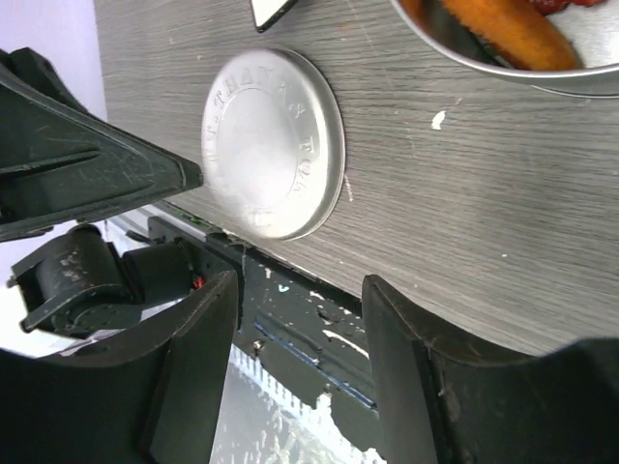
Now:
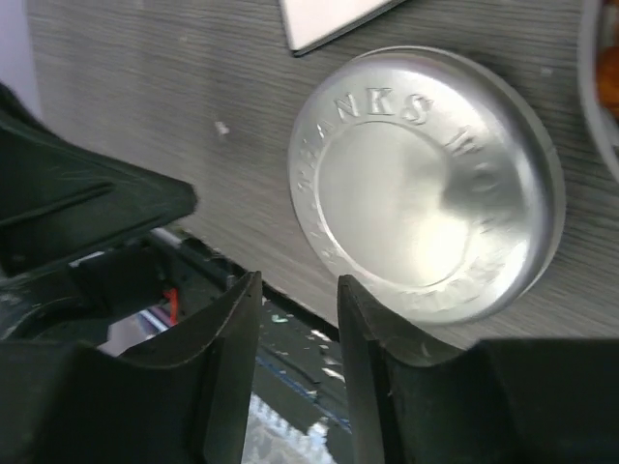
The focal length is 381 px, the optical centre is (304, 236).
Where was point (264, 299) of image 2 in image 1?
[268, 271]
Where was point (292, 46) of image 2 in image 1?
[257, 23]
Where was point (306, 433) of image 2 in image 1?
[314, 407]
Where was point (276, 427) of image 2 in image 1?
[290, 408]
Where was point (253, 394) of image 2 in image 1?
[268, 375]
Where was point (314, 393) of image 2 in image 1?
[318, 361]
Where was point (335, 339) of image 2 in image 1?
[330, 298]
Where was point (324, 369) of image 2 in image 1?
[324, 331]
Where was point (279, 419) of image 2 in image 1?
[291, 397]
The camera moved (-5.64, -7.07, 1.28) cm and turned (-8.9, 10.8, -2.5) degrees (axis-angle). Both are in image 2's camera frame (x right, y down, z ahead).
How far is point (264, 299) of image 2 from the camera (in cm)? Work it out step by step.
Match in image 1: (268, 271)
Lens distortion: small
Without the rotation = (268, 271) rotated by (8.9, -10.8, 2.5) degrees = (193, 208)
Disparity in y = 208 − 299 = -91 px
Pixels from centre = 208 − 236 = -28 px
Depth = (focal length × move down − pixels from centre × move ahead) ÷ disparity = (381 × (-7.07) − (-28) × 1.28) ÷ (-91) = (-2693.67 − (-35.84)) ÷ (-91) = -2657.83 ÷ (-91) = 29.2 cm
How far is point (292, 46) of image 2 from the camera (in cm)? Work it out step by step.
Match in image 1: (257, 23)
Lens distortion: small
Without the rotation = (257, 23) rotated by (8.9, -10.8, 2.5) degrees = (184, -79)
Disparity in y = -79 − 46 = -125 px
Pixels from centre = -79 − 236 = -315 px
Depth = (focal length × move down − pixels from centre × move ahead) ÷ disparity = (381 × (-7.07) − (-315) × 1.28) ÷ (-125) = (-2693.67 − (-403.2)) ÷ (-125) = -2290.47 ÷ (-125) = 18.3 cm
